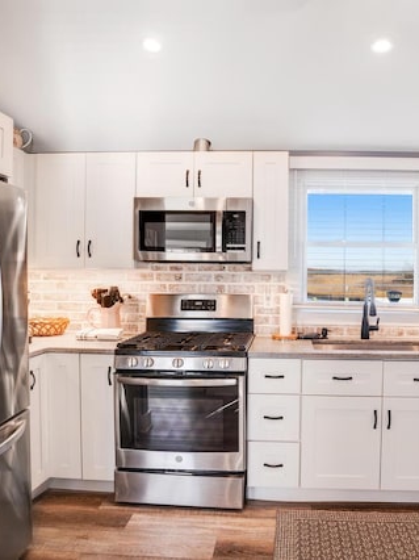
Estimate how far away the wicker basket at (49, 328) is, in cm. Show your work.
Edges: (28, 326), (68, 326)
Actual span ≈ 28.7 cm
Apparent span = 68 − 28 = 40 px
Focal length ≈ 410 px
Distance = focal length × actual span / apparent span = 410 × 28.7 / 40 = 294.2 cm
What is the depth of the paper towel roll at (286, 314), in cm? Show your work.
Edges: (286, 292), (285, 337)
Actual span ≈ 32.8 cm
Apparent span = √((286 − 285)² + (337 − 292)²) = 45 px
Distance = focal length × actual span / apparent span = 410 × 32.8 / 45 = 298.8 cm
